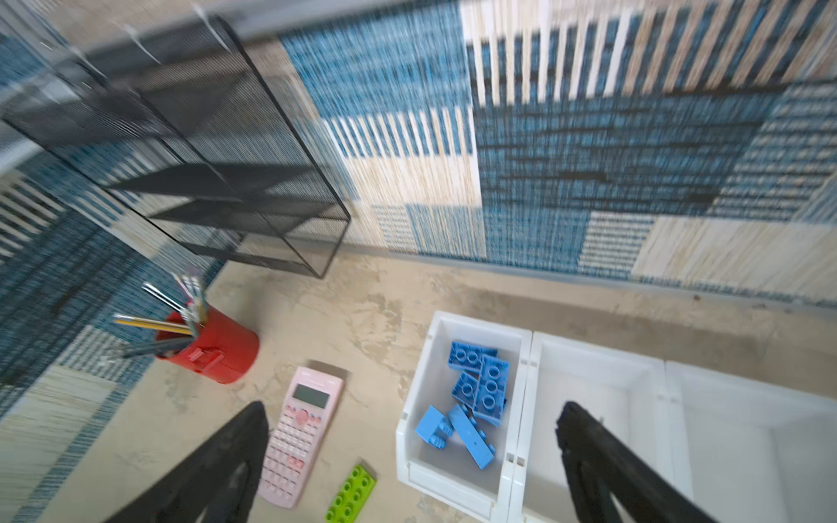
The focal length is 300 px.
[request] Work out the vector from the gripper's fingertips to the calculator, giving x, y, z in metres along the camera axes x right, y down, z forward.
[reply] (-0.148, 0.139, 0.339)
